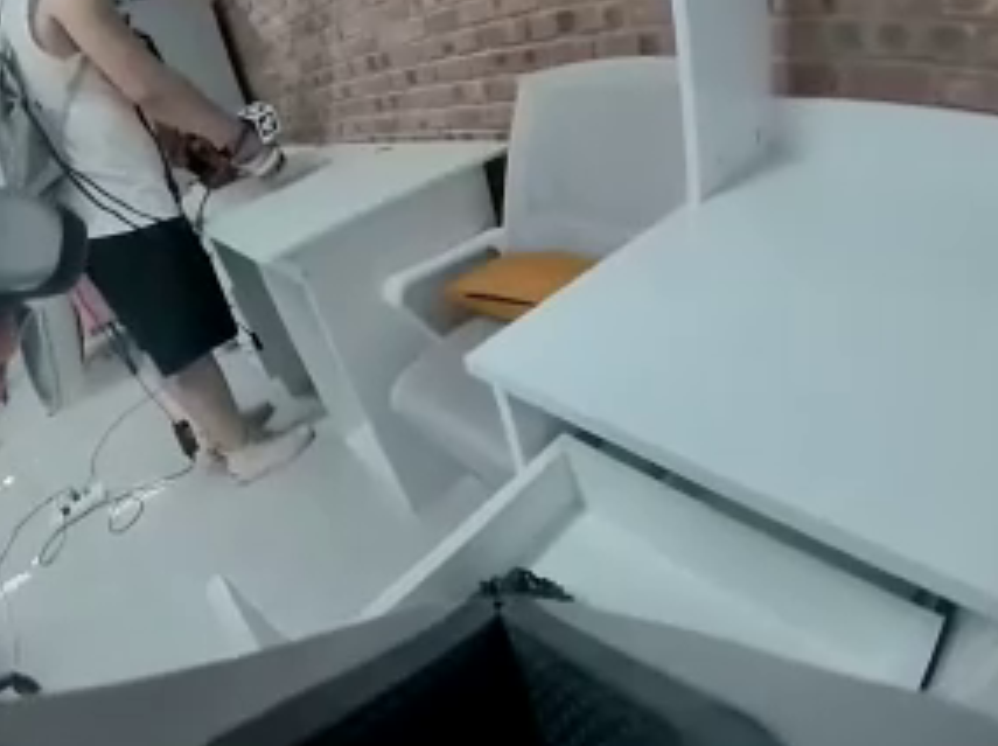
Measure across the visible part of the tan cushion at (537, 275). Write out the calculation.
Physical size ≈ 26.7 cm
Edges: (458, 307), (585, 256)
Size in the image = √((585 - 458)² + (307 - 256)²) = 137 px
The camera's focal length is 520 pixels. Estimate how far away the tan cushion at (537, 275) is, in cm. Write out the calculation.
Distance = focal length × physical size / size in the image = 520 × 26.7 / 137 = 101.3 cm
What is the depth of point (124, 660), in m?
1.056
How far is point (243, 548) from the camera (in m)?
1.305
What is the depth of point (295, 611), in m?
1.132
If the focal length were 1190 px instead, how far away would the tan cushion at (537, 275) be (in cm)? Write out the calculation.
Distance = focal length × physical size / size in the image = 1190 × 26.7 / 137 = 231.9 cm
